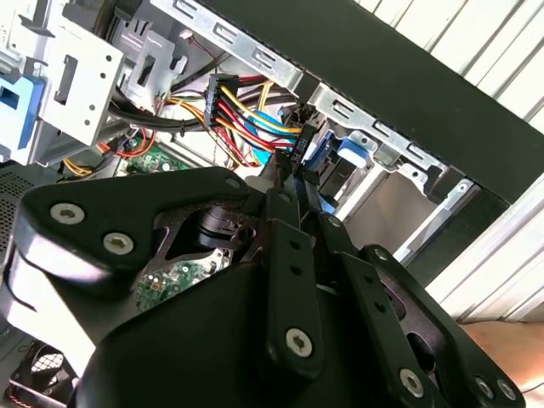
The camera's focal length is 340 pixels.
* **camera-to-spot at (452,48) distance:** 30.9 cm
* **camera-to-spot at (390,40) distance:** 15.6 cm
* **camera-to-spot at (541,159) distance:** 16.9 cm
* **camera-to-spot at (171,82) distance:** 28.8 cm
